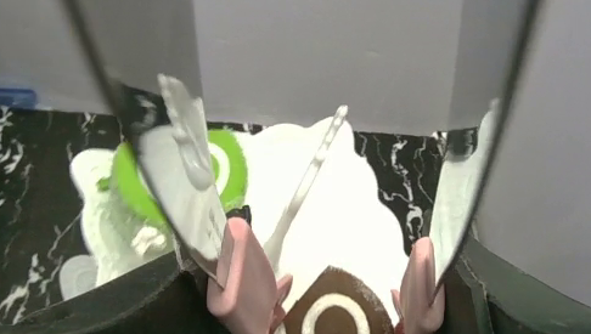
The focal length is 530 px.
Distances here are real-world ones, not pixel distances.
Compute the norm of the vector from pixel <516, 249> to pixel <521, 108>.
I get 160mm.

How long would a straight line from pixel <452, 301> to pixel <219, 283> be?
That's roughly 44mm.

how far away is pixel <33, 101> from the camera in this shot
About 599mm from the camera.

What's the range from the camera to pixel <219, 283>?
Around 103mm.

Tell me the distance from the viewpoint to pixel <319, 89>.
Maybe 630mm.

